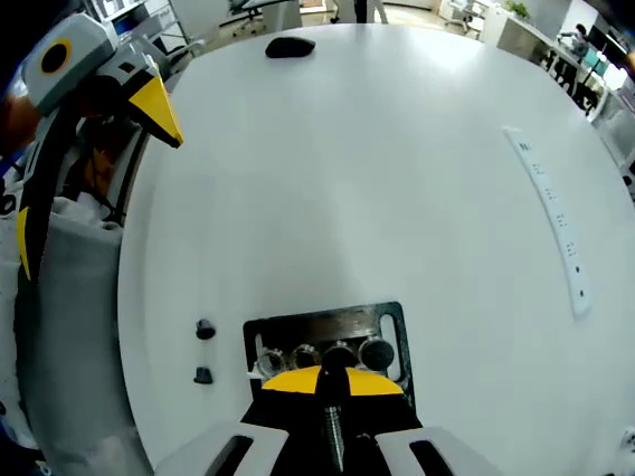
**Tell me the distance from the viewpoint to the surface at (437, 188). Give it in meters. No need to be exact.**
0.23

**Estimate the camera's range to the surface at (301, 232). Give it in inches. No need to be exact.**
9

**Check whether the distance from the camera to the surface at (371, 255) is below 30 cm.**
yes

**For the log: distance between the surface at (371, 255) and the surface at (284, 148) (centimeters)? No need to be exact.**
16

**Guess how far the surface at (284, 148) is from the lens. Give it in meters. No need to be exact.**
0.26

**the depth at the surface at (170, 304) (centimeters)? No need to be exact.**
21

